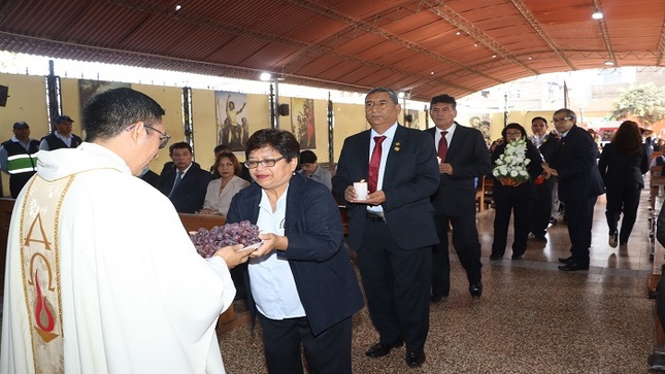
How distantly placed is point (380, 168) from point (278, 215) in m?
1.25

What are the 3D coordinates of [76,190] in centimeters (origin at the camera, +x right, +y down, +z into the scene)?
(-78, 1, 172)

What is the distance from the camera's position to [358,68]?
63.3 feet

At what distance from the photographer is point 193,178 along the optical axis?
6035 millimetres

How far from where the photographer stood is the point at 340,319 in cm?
253

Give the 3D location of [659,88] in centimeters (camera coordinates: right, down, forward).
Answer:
(2223, -673, 3853)

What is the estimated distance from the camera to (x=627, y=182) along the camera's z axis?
7.19 meters

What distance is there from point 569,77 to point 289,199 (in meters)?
51.3

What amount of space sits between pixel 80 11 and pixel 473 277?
8.25 metres

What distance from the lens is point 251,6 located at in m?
12.2

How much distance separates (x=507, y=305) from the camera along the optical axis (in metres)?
4.97

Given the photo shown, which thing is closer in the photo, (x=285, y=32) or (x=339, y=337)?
(x=339, y=337)

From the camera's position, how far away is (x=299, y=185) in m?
2.56

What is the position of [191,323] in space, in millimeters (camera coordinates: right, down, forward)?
(-448, 431, 1796)

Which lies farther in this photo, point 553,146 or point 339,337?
point 553,146

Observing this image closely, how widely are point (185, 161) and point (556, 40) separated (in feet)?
59.8

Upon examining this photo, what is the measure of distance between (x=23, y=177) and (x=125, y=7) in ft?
13.7

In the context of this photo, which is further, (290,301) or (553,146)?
(553,146)

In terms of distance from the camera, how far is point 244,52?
14219mm

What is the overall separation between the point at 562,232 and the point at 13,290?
327 inches

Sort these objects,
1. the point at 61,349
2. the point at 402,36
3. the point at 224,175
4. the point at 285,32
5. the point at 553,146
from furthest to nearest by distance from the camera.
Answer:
the point at 402,36 → the point at 285,32 → the point at 553,146 → the point at 224,175 → the point at 61,349

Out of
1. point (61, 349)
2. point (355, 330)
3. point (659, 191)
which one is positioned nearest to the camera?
point (61, 349)

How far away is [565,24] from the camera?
18.1 metres
